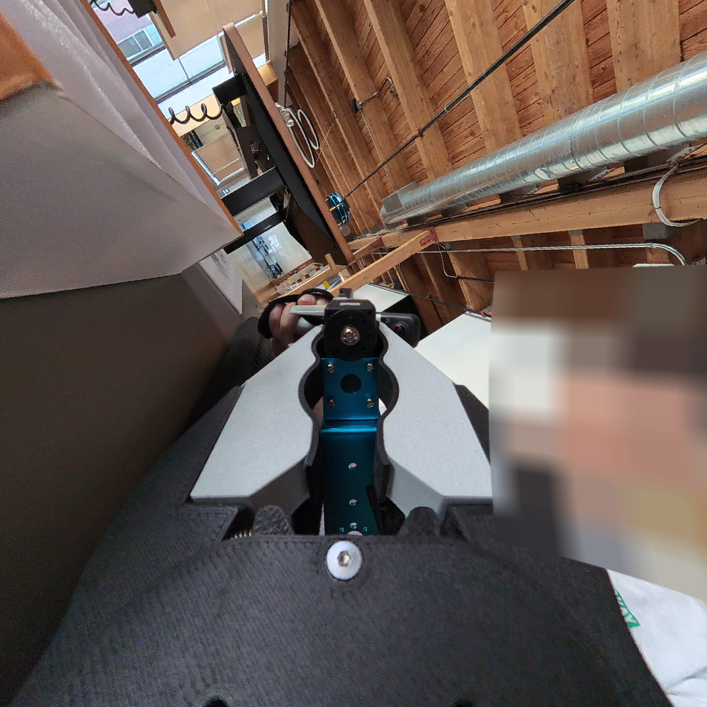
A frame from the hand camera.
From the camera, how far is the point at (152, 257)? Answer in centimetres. 20.8 centimetres
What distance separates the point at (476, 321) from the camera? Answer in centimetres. 441.8 centimetres
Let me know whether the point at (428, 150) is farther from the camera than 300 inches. No
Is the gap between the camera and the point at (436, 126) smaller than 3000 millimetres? No
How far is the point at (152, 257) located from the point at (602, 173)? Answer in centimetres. 319.6 centimetres
